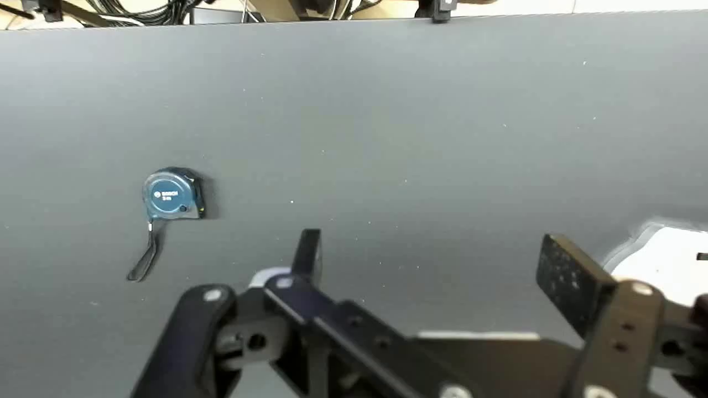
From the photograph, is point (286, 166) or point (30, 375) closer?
point (286, 166)

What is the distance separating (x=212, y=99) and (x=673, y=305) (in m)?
0.473

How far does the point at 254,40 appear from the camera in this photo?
0.468m

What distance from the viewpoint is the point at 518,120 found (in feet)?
1.622

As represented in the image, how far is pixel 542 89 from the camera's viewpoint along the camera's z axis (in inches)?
19.17

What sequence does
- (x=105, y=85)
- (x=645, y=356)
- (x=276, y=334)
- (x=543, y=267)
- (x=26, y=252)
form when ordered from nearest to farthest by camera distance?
1. (x=645, y=356)
2. (x=276, y=334)
3. (x=543, y=267)
4. (x=105, y=85)
5. (x=26, y=252)

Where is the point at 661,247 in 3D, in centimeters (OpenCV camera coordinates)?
(39.1, 6.0, 52.2)

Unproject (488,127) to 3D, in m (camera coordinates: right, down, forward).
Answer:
(0.161, -0.089, 0.496)

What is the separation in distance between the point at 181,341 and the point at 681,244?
628mm

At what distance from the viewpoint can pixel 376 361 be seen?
0.262ft

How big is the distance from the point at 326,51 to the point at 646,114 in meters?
0.396

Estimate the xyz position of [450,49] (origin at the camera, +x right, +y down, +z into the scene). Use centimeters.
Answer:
(11.0, -17.7, 47.5)

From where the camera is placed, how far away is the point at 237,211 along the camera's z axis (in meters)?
0.512

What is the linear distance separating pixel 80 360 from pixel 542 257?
62.9cm

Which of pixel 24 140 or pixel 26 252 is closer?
pixel 24 140

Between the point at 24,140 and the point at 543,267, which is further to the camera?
the point at 24,140

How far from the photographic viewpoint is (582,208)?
52.2 centimetres

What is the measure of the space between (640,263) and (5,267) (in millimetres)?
817

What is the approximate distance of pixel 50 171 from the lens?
19.48 inches

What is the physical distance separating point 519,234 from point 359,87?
27.9 cm

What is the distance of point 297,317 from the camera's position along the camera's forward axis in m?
0.100

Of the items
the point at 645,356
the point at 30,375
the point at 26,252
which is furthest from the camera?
the point at 30,375

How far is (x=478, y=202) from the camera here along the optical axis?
1.693 feet
